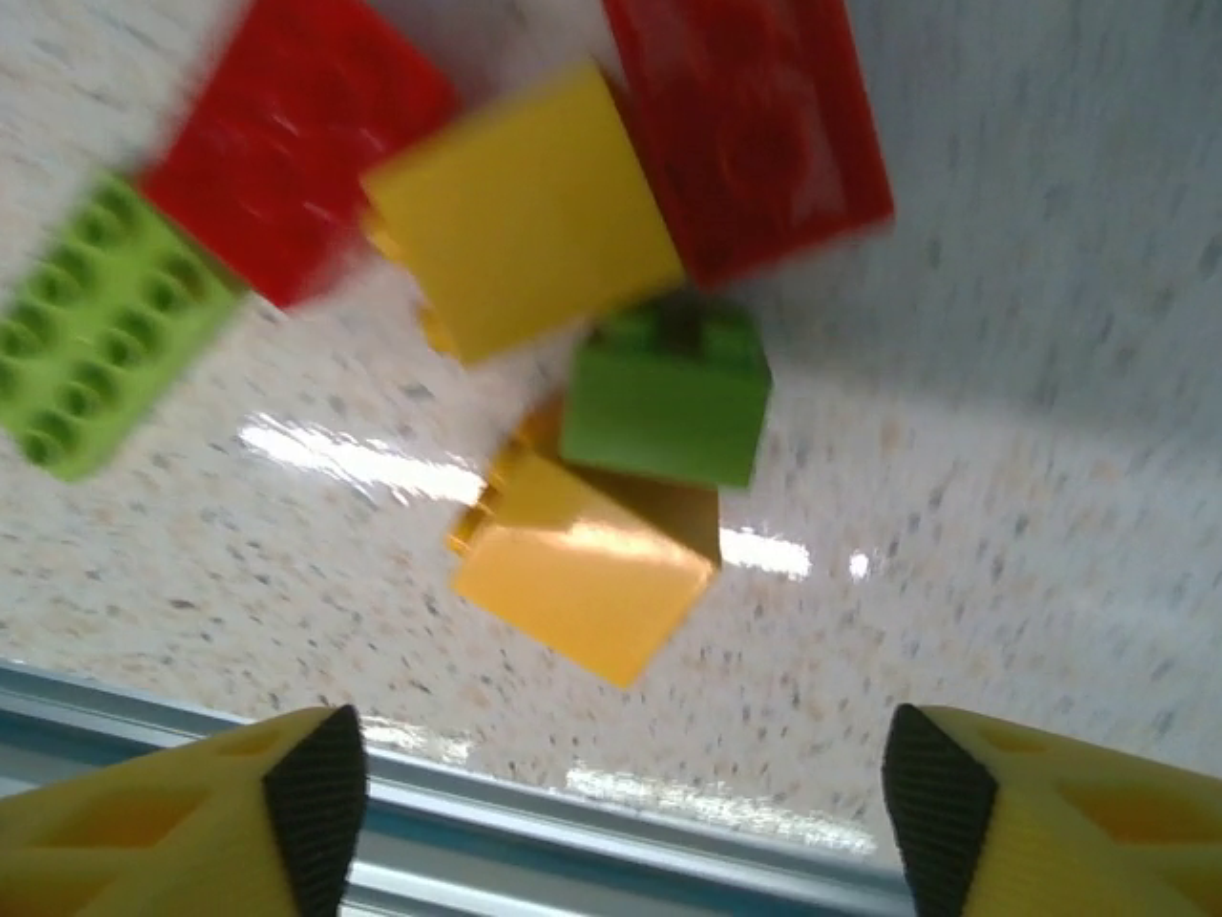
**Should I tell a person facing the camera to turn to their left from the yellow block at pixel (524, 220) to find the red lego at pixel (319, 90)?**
no

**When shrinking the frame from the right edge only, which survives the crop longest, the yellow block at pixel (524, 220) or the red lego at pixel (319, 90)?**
the red lego

